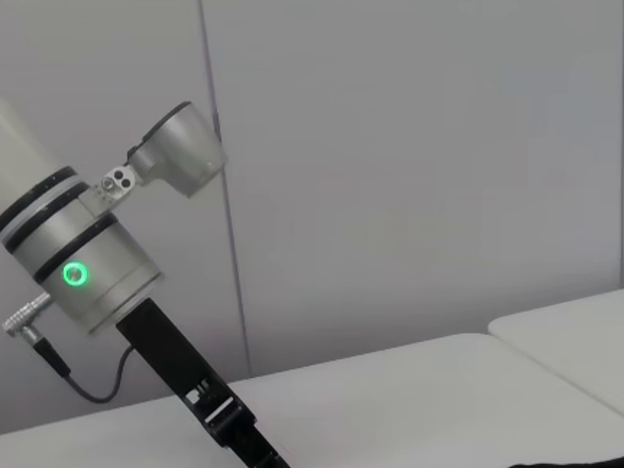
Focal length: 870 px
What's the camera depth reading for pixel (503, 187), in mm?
826
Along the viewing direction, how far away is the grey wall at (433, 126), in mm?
794
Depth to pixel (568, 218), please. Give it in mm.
851
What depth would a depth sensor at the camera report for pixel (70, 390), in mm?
774
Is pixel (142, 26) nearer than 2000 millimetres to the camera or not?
yes
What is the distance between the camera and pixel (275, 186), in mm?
775
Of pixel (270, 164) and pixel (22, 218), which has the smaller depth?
pixel (22, 218)
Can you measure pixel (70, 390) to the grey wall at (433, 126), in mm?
399
